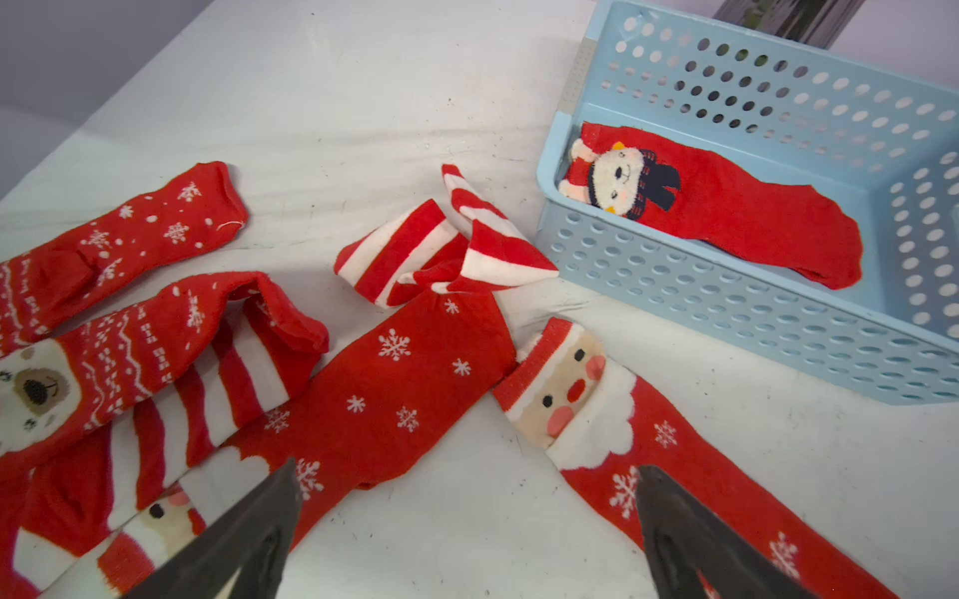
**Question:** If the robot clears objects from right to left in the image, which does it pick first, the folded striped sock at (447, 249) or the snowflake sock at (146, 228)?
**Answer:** The folded striped sock.

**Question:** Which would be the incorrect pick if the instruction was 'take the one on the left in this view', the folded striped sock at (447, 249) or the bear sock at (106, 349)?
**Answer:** The folded striped sock.

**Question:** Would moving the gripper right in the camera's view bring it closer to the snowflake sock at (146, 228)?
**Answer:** No.

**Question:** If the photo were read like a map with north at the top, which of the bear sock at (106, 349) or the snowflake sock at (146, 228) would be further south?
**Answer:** The bear sock.

